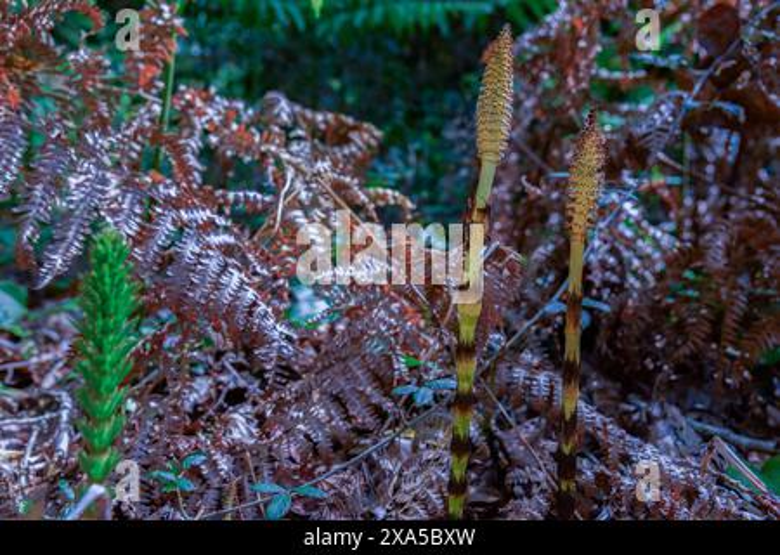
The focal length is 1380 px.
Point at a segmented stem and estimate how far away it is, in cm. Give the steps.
Position in the image: (572, 326)
Opposite edges: (562, 517), (593, 111)
Size in the image = √((593 - 562)² + (517 - 111)²) = 407 px
Physical size ≈ 20.9 cm
Depth = focal length × physical size / size in the image = 1380 × 20.9 / 407 = 70.9 cm
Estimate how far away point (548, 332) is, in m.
1.055
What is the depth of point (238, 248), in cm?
96.8
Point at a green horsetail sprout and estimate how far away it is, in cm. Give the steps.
Position in the image: (472, 255)
Opposite edges: (451, 515), (507, 26)
Size in the image = √((507 - 451)² + (515 - 26)²) = 492 px
Physical size ≈ 25.2 cm
Depth = focal length × physical size / size in the image = 1380 × 25.2 / 492 = 70.7 cm
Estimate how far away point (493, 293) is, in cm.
88.7
